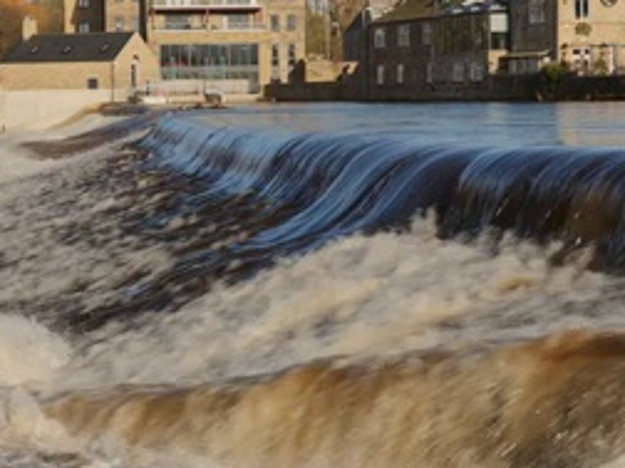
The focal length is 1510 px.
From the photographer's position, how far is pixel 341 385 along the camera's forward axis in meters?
6.59

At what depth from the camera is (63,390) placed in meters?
7.92

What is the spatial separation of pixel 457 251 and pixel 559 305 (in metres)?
1.66

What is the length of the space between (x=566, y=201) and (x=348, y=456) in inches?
143

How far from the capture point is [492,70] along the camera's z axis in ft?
223

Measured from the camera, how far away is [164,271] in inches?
443

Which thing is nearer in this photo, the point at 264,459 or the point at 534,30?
the point at 264,459

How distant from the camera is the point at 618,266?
26.8 ft

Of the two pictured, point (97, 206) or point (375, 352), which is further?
point (97, 206)

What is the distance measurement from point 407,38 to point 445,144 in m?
63.7

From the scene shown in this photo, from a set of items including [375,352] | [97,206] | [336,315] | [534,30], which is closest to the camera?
[375,352]

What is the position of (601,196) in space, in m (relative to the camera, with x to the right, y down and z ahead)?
(1.67, -0.22, 9.04)

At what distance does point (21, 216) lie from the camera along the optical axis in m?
18.3

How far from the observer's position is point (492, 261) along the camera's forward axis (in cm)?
882

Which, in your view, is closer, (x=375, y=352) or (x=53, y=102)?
(x=375, y=352)

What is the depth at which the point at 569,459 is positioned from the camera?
5.45 m

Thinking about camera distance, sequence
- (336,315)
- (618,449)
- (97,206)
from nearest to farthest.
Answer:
(618,449)
(336,315)
(97,206)

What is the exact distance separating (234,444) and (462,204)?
4.23m

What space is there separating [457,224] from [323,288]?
4.82ft

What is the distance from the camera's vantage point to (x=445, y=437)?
5.90 metres

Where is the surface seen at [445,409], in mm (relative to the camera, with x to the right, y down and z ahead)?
(520, 698, 6093)

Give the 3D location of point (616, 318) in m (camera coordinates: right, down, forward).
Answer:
(1.36, 0.38, 7.05)

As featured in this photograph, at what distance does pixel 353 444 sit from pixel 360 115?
28.4 metres
